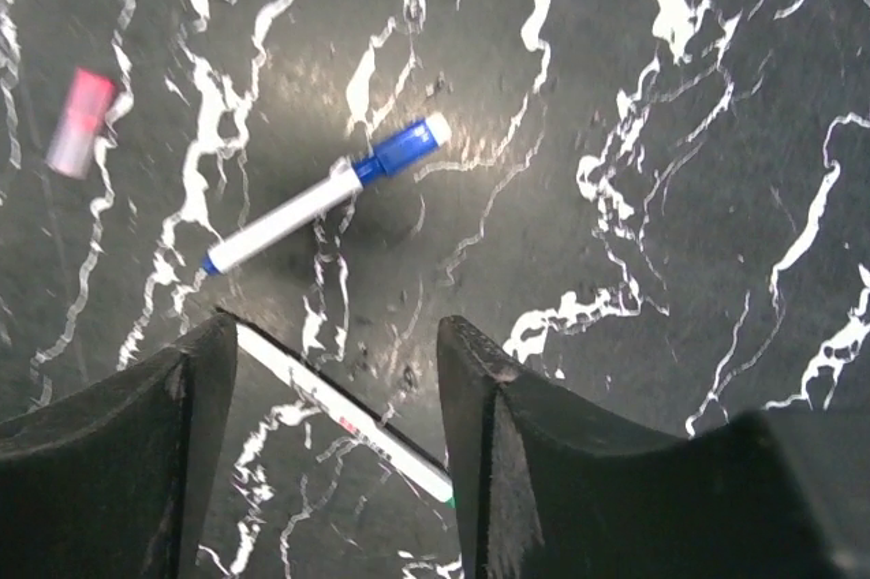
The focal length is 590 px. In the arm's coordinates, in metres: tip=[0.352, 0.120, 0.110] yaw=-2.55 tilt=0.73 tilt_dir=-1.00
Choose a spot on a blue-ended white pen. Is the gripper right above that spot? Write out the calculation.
Blue-ended white pen: pixel (425, 135)
Going straight down, the gripper lands at: (339, 266)
Error right in the picture ~ 0.034 m
Error up in the picture ~ 0.052 m
Picture right, in the arm's axes = (cos(yaw), sin(yaw)) = (cos(-2.55), sin(-2.55)) = (-0.830, -0.558)
Picture up, in the arm's axes = (-sin(yaw), cos(yaw)) = (0.558, -0.830)
Move = error right * picture right + error up * picture up = 0.034 * (-0.830, -0.558) + 0.052 * (0.558, -0.830) = (0.001, -0.062) m
Goal = tip + move = (0.352, 0.120) + (0.001, -0.062) = (0.353, 0.058) m
Length of the move = sqrt(0.001**2 + (-0.062)**2) = 0.062 m
Lined up (within 0.02 m)? 0.062 >= 0.02, so no
